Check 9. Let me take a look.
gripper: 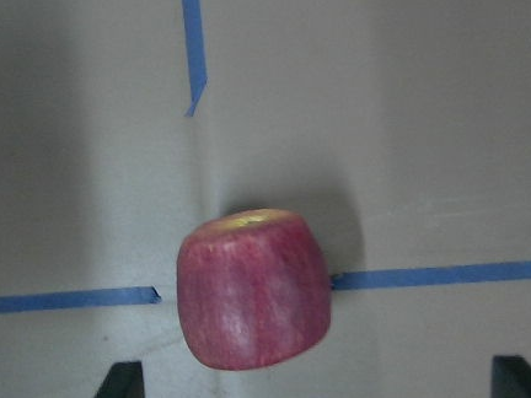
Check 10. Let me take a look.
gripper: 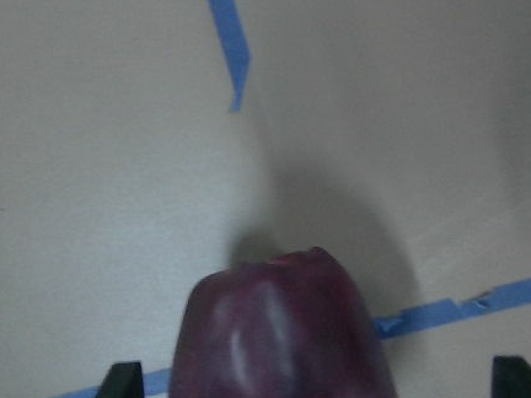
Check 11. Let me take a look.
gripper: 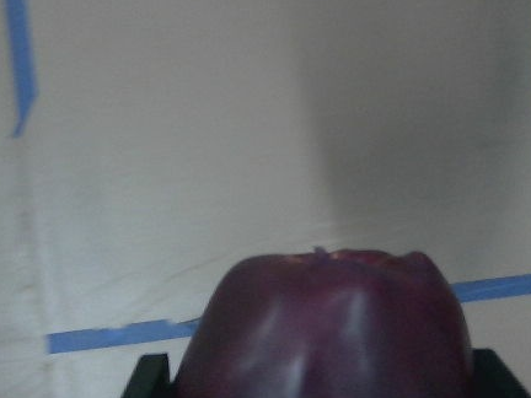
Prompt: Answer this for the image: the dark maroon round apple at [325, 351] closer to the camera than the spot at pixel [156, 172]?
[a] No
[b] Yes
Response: b

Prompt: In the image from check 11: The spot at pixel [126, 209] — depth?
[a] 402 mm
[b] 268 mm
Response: b

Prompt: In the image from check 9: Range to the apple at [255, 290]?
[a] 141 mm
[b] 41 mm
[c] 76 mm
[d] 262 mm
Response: d

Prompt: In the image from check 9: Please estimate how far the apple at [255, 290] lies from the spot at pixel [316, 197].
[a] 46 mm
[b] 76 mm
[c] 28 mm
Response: b

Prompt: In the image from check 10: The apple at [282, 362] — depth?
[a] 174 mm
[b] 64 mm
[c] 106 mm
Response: a

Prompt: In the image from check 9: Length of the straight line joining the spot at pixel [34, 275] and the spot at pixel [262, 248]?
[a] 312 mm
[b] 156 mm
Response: b

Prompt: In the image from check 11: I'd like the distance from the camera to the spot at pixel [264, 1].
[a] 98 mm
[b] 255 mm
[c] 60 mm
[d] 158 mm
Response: b

